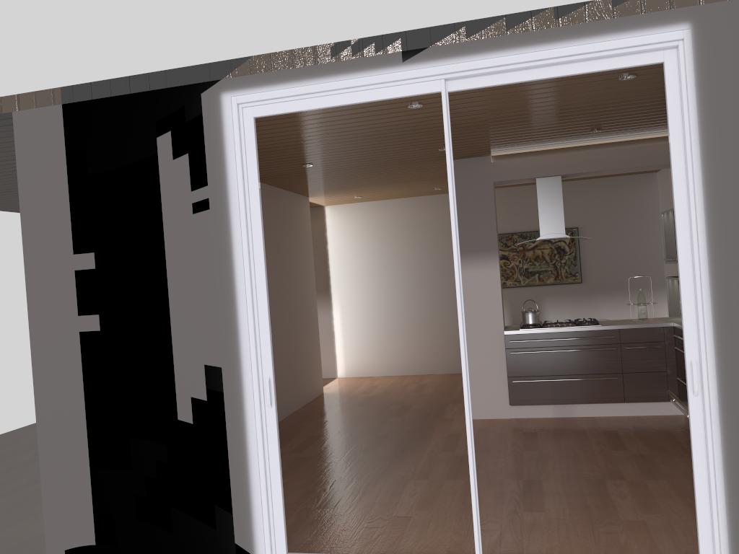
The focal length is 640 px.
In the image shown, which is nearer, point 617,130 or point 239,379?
point 239,379

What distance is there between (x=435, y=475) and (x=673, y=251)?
3.91 metres

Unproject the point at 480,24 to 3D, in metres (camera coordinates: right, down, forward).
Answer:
(0.55, -1.25, 3.16)

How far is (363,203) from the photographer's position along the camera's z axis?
9.88 meters

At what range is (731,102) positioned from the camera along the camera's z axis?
2912 mm

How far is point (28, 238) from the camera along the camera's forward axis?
3.79 m

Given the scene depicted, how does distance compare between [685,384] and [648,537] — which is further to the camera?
[685,384]

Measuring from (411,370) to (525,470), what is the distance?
4921 mm

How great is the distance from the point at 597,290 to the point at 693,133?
6470 mm

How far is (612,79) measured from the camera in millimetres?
4067

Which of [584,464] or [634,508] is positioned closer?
[634,508]

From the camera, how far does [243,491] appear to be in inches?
138

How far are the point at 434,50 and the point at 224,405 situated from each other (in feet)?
7.16

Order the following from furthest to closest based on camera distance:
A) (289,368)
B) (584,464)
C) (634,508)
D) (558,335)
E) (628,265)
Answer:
(628,265)
(289,368)
(558,335)
(584,464)
(634,508)

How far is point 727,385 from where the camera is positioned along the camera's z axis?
116 inches

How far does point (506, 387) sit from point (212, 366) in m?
3.84

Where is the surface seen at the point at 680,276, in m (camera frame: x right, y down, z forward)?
(1.47, 0.00, 3.03)

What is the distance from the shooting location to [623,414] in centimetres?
630

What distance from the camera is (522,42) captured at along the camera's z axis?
3.12 meters

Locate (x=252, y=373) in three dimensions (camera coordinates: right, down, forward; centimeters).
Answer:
(-63, 52, 348)

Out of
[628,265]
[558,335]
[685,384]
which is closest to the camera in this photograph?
[685,384]

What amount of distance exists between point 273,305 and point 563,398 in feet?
10.8

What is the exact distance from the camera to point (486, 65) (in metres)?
3.16
